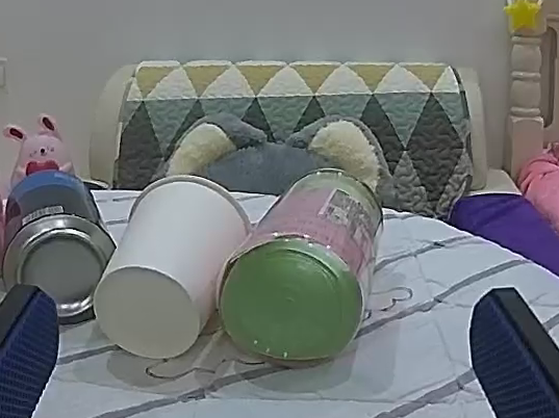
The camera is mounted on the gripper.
Question: The white paper cup located at (154, 301) never gets reached by a sideways scan starting at the image centre if the scan goes which way, right or left?
[a] left [b] right
Answer: [b]

Question: Which way should the wrist camera pan, left or right, to push the white paper cup located at (154, 301) out of the image soonest?
[a] right [b] left
Answer: [a]

Question: If a gradient fades the image to black at its top edge, which of the white paper cup located at (154, 301) or the grey plush toy located at (223, 151) would be dimmed more?
[a] the white paper cup [b] the grey plush toy
Answer: [b]

